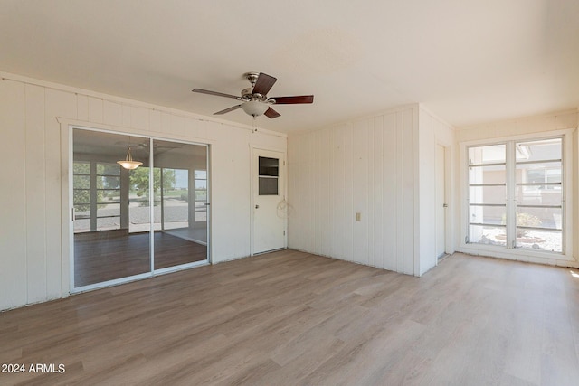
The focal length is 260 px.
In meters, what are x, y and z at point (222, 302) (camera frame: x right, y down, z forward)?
(-0.80, 1.29, 3.07)

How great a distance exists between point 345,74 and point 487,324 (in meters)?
2.94

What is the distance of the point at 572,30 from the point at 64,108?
17.0ft

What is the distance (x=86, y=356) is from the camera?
207 cm

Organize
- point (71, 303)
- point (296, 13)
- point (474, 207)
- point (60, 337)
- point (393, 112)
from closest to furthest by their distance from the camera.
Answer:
point (296, 13) → point (60, 337) → point (71, 303) → point (393, 112) → point (474, 207)

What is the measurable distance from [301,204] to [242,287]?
2480 mm

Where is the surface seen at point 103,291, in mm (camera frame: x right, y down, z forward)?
(-2427, 1288, 3395)

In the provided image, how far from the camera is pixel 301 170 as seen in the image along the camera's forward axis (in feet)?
18.4

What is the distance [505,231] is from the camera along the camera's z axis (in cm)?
490

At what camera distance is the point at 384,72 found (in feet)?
9.46

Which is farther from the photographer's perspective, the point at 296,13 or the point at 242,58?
the point at 242,58

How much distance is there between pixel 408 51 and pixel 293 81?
4.10ft

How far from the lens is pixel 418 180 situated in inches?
152

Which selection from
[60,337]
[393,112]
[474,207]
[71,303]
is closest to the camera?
[60,337]

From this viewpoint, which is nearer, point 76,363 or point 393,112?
point 76,363

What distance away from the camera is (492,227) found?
16.6ft

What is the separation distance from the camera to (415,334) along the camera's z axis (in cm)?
237

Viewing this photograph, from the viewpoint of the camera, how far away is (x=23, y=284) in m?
2.96

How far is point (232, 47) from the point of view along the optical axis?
237cm

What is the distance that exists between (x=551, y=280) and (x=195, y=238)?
18.1 ft

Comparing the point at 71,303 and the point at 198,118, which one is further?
the point at 198,118

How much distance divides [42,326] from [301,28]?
3.65 m

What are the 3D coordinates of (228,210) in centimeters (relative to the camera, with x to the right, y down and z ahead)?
(-114, 32, 484)
